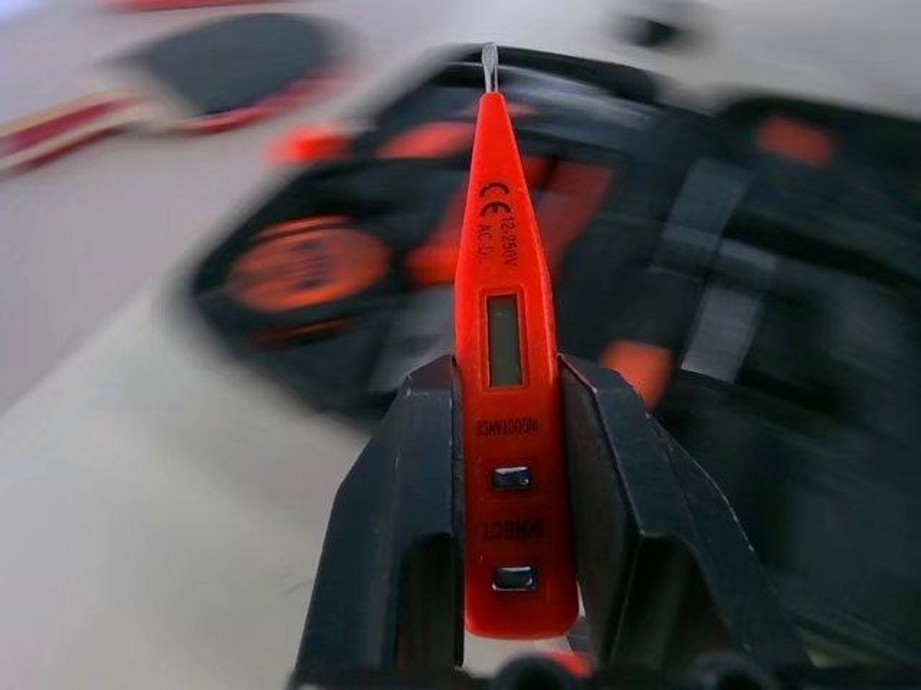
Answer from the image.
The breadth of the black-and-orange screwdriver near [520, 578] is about 1.6cm.
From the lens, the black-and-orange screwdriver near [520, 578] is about 8.0cm away.
